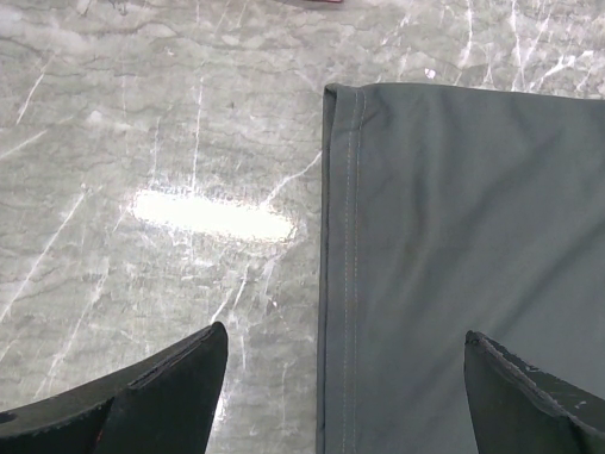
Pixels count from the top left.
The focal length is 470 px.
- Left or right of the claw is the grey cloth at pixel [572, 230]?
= right
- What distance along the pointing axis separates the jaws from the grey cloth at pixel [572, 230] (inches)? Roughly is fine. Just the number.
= 6
